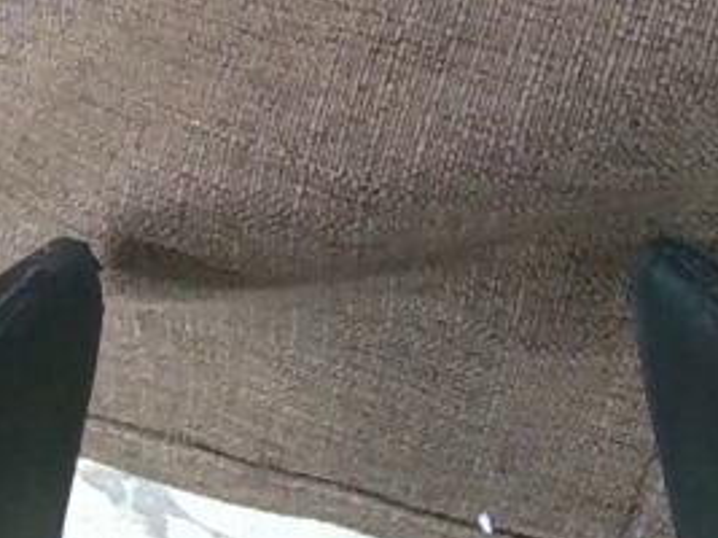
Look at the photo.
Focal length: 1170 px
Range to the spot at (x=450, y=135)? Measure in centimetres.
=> 15.1 cm
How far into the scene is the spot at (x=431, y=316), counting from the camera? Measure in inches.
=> 6.6 in
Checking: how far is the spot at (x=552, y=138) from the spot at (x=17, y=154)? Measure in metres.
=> 0.082 m
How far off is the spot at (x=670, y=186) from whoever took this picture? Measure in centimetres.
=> 14.5 cm
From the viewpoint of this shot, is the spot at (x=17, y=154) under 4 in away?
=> No
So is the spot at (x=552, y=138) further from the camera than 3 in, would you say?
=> Yes
